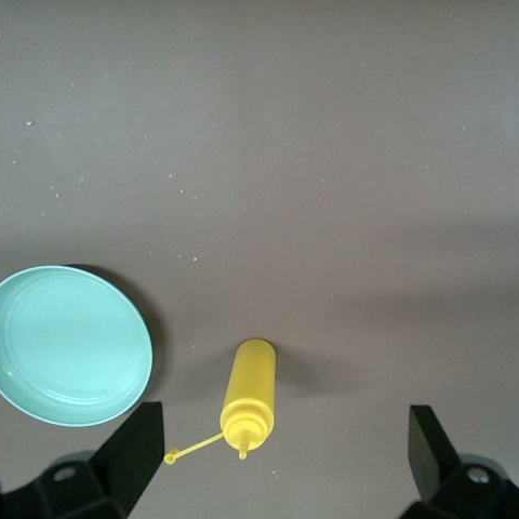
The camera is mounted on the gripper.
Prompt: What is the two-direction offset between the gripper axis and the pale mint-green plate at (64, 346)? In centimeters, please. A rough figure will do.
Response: 29 left; 8 down

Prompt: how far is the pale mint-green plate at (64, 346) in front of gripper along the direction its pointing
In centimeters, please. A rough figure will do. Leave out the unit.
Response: 33

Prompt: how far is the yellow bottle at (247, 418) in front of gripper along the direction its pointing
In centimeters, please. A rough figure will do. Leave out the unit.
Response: 18

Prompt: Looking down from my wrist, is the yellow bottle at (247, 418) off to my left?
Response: yes

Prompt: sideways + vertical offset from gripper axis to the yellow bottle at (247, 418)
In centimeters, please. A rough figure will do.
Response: 5 left; 10 down

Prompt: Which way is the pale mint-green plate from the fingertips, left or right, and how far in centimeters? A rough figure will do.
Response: 29 left

